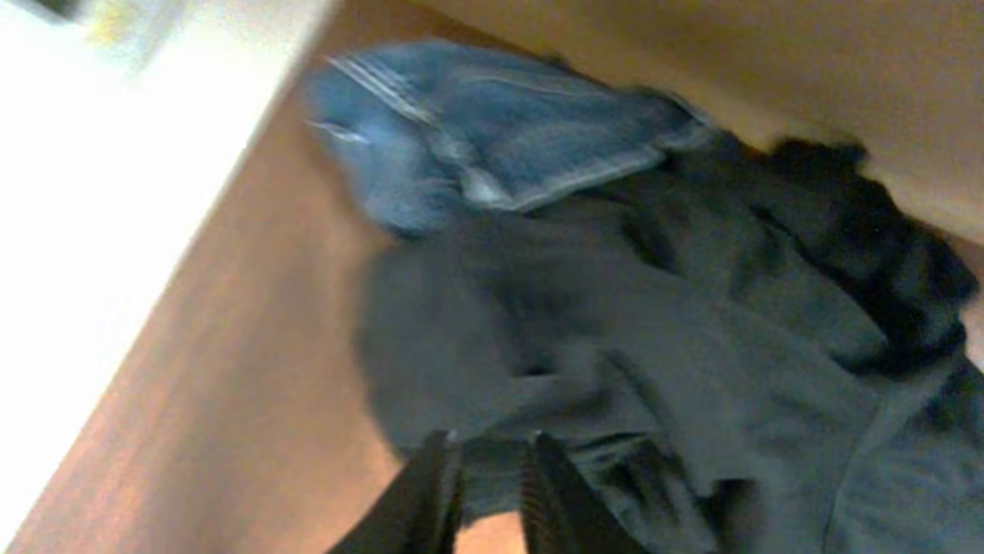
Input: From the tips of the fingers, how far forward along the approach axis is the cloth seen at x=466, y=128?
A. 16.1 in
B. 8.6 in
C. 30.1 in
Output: B.
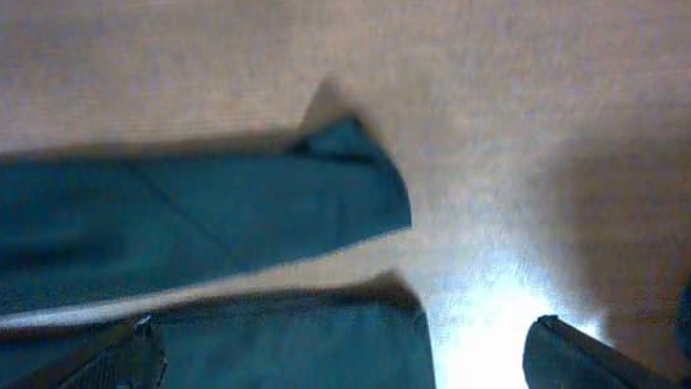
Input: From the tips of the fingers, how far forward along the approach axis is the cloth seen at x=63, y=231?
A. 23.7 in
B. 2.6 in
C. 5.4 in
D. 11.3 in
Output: C.
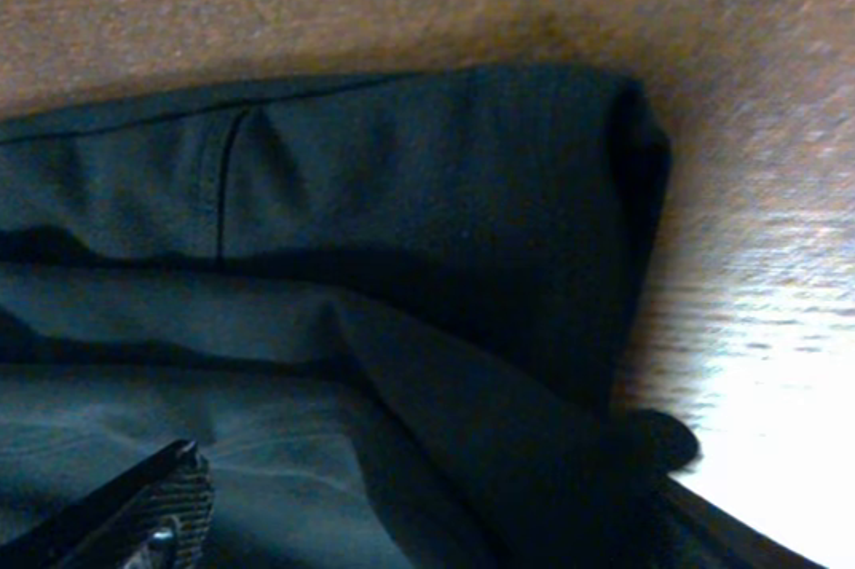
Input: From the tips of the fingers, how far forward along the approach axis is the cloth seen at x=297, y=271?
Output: 0.8 in
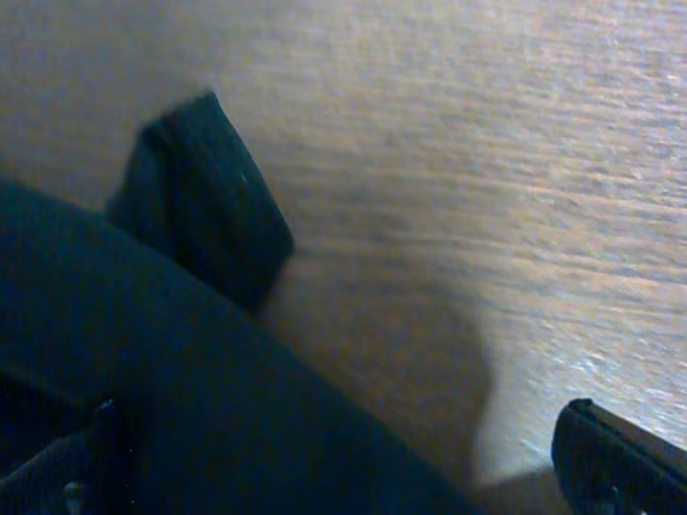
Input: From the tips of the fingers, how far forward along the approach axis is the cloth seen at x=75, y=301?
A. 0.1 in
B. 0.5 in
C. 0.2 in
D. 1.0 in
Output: D.
